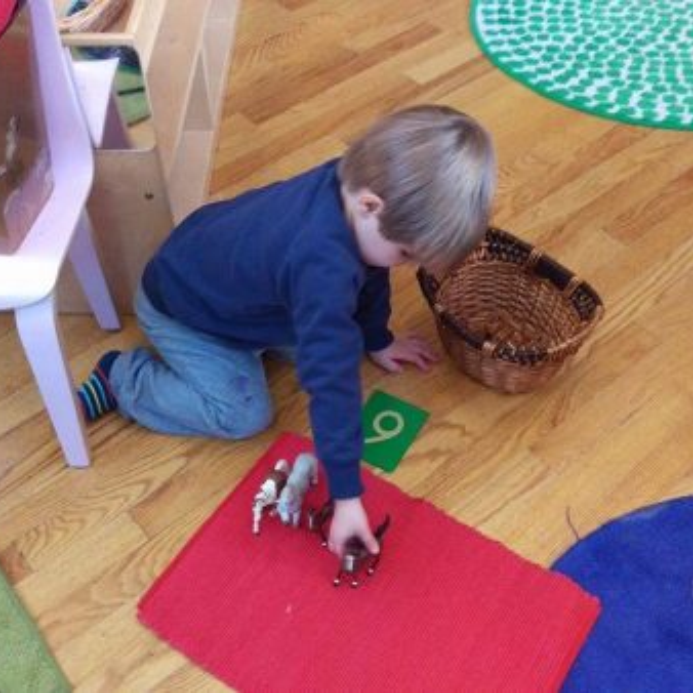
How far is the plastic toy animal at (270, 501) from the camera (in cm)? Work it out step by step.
Endpoints: (282, 459), (252, 533)
Physical size ≈ 10.2 cm
Apparent size = √((282 - 252)² + (533 - 459)²) = 80 px
Focal length ≈ 880 px
Distance from the camera = focal length · physical size / apparent size = 880 · 10.2 / 80 = 112.2 cm
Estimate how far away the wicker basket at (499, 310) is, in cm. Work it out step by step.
Endpoints: (486, 233), (566, 364)
Physical size ≈ 22.6 cm
Apparent size = √((566 - 486)² + (364 - 233)²) = 153 px
Distance from the camera = focal length · physical size / apparent size = 880 · 22.6 / 153 = 130.0 cm
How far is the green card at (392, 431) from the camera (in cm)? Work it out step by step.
Endpoints: (402, 398), (372, 467)
Physical size ≈ 10.8 cm
Apparent size = √((402 - 372)² + (467 - 398)²) = 75 px
Distance from the camera = focal length · physical size / apparent size = 880 · 10.8 / 75 = 126.7 cm
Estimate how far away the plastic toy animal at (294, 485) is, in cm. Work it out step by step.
Endpoints: (311, 453), (283, 523)
Physical size ≈ 9.6 cm
Apparent size = √((311 - 283)² + (523 - 453)²) = 75 px
Distance from the camera = focal length · physical size / apparent size = 880 · 9.6 / 75 = 112.6 cm
